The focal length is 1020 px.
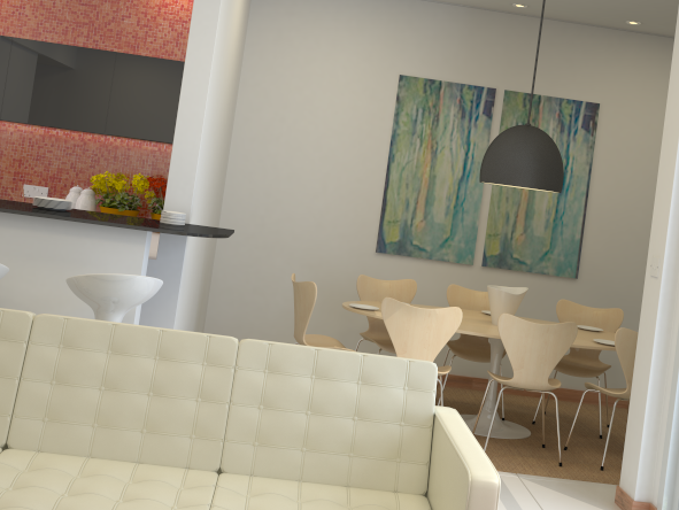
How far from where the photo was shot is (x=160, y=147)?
8.41m

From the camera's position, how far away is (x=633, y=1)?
24.1 feet

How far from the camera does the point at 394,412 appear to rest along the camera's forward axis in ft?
13.1

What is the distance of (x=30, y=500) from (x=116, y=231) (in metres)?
2.17

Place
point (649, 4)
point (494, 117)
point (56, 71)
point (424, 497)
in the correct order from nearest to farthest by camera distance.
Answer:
point (424, 497) < point (649, 4) < point (56, 71) < point (494, 117)

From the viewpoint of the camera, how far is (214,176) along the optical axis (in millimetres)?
7260

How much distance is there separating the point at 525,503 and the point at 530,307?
10.6 feet

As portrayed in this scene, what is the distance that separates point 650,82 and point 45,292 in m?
5.50

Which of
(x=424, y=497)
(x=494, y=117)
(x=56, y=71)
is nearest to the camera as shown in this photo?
(x=424, y=497)

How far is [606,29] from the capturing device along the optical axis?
334 inches

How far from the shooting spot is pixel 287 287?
855cm

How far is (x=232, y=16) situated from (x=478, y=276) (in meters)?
3.17

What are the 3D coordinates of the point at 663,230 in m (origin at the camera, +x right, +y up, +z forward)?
(1.77, 0.13, 5.52)

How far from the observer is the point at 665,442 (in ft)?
17.9

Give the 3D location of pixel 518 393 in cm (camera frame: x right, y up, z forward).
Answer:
(151, -115, 868)

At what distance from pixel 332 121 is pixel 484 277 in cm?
183

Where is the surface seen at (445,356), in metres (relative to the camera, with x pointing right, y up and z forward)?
(0.89, -0.84, 8.64)

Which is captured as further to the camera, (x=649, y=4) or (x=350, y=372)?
(x=649, y=4)

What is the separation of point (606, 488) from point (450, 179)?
319 cm

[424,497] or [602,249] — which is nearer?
[424,497]

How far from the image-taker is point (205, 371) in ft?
13.1

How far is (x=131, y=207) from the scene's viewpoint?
26.3 feet
